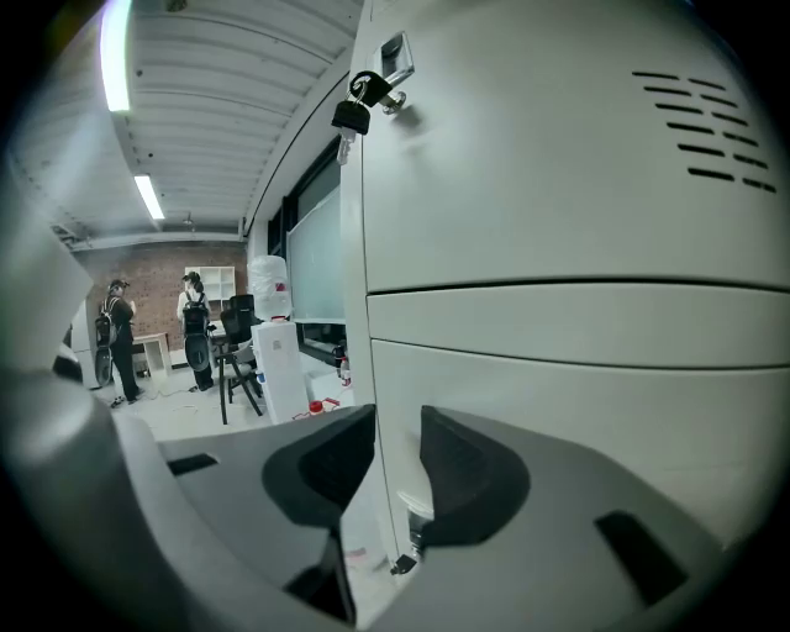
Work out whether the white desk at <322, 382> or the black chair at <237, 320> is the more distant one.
the black chair
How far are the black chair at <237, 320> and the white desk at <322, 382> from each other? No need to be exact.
roughly 1296 mm
